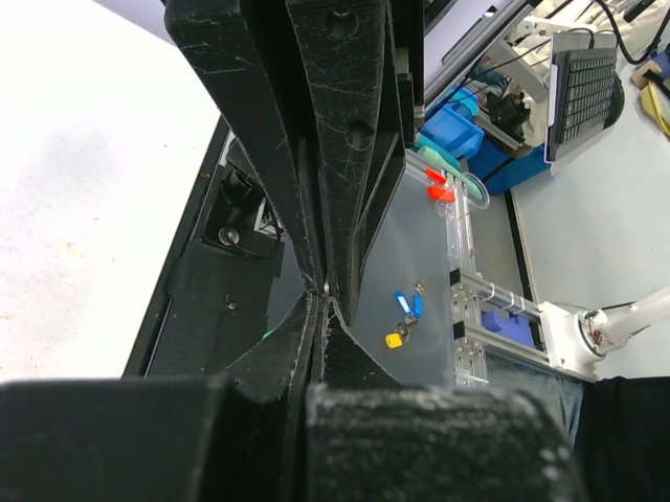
pixel [558, 247] range from camera (centimetres): 252.8
distance pixel [313, 323] to pixel [342, 133] (centimetres): 5.6
pixel [394, 443] depth (from camera) (centimetres): 3.1
pixel [313, 323]/pixel [269, 487] farther from lens: pixel [313, 323]
pixel [342, 133] camera distance (centimetres): 12.2
3D distance between pixel [627, 225] and pixel [65, 163] (centimetres): 258.7
3D distance between pixel [558, 247] and pixel [394, 443] (centimetres): 285.9
